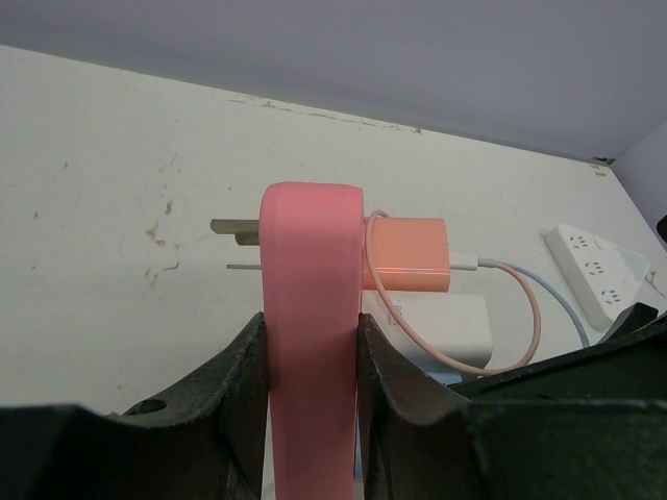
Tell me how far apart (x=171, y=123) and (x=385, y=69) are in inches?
12.01

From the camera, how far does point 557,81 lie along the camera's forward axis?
0.643m

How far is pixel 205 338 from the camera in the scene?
1.114 ft

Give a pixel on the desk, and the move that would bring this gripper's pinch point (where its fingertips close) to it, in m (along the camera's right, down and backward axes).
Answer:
[104,156], offset (-0.226, -0.121, -0.253)

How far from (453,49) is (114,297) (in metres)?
0.528

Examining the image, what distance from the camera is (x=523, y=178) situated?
2.146ft

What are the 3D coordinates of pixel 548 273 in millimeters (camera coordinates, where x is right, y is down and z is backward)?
(281, 27, -545)

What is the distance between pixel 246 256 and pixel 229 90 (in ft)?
0.909

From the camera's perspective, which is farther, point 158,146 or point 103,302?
point 158,146

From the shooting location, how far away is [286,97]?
57.8 centimetres

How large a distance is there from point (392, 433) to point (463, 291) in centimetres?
42.5

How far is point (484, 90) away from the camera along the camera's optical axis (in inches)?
25.04

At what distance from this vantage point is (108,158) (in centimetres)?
40.1

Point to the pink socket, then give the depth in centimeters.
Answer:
(310, 240), 11.7 centimeters

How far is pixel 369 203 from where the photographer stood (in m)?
0.497

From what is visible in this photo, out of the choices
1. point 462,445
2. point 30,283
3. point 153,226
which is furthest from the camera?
point 153,226

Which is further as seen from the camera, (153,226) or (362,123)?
(362,123)

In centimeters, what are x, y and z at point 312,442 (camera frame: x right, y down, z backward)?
(-1.0, 6.5, -13.9)

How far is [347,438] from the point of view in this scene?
0.139 meters
